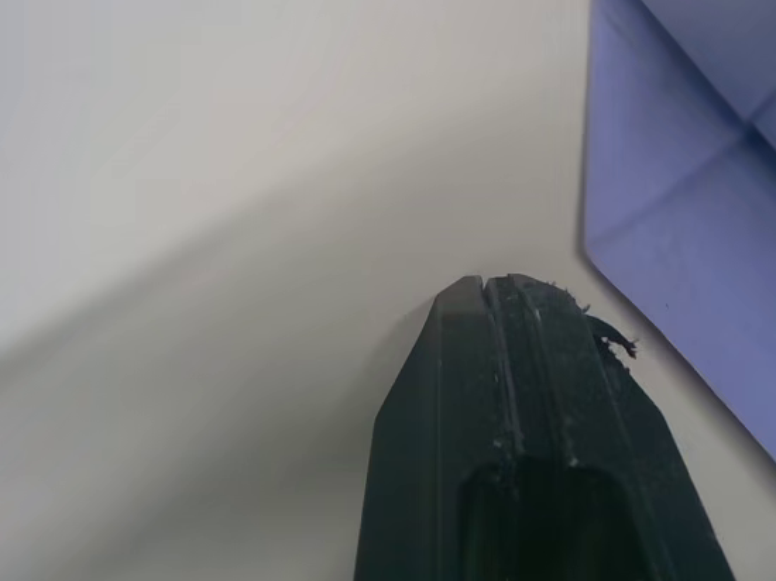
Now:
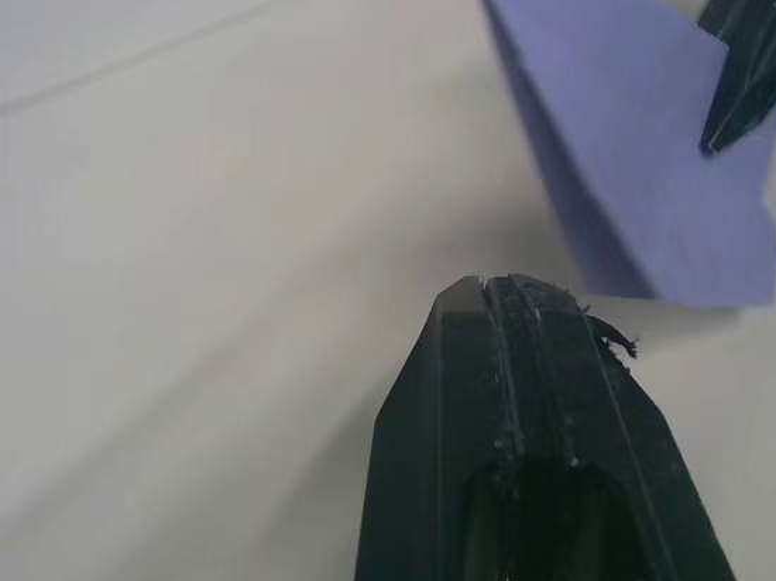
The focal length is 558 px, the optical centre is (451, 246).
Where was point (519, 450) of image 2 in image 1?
on the gripper
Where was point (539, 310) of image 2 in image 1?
on the gripper
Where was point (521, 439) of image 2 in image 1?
on the gripper
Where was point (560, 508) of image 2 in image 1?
on the gripper
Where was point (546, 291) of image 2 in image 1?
on the gripper
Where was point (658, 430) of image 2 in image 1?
on the gripper
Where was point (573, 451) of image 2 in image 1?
on the gripper
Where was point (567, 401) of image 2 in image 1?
on the gripper
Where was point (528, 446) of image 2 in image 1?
on the gripper
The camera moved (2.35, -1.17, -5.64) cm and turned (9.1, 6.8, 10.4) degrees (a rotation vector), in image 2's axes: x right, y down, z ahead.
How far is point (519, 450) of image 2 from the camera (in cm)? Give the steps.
Match in image 1: it moves with the camera, so can't triangulate
Estimated depth ≈ 5.6 cm
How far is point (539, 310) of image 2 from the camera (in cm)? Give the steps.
Match in image 1: it moves with the camera, so can't triangulate
Estimated depth ≈ 7.2 cm
